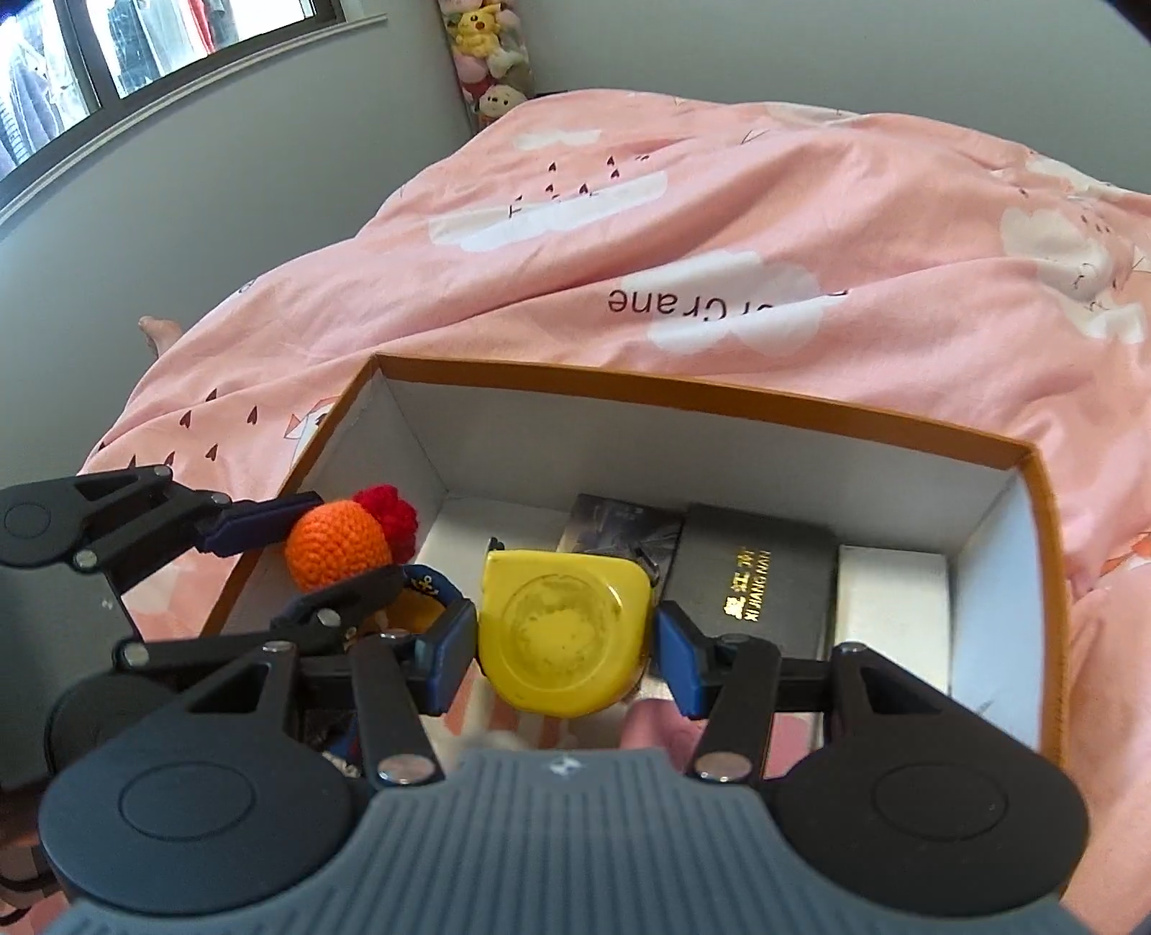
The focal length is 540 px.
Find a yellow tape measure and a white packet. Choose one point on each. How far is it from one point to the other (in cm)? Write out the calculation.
Yellow tape measure: at (563, 631), depth ≈ 13.6 cm
White packet: at (892, 610), depth ≈ 20.6 cm
Offset in the image plane ≈ 14.7 cm
Depth offset = 20.6 - 13.6 = 7.0 cm
Total distance = √(offset in the image plane² + depth offset²) = √(14.7² + 7.0²) = 16.3 cm
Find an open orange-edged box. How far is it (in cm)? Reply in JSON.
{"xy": [690, 395], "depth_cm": 19.7}
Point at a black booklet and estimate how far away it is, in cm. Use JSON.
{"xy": [755, 575], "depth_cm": 22.5}
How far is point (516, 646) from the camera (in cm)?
13.6
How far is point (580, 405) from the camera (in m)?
0.223
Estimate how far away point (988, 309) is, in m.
0.261
